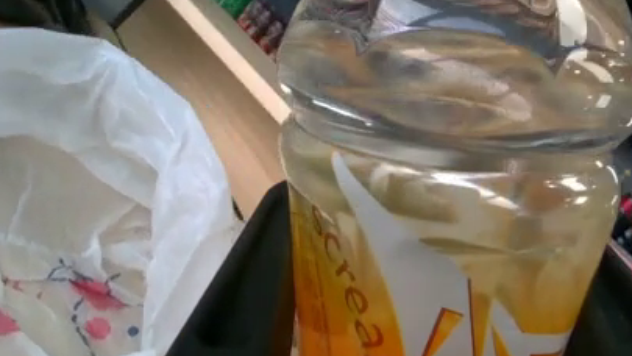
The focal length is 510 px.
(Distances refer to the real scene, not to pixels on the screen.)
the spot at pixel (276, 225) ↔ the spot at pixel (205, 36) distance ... 49.4 cm
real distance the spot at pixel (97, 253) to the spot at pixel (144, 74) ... 14.7 cm
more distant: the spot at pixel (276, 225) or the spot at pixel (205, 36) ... the spot at pixel (205, 36)
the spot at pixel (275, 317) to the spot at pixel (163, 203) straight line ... 34.5 cm
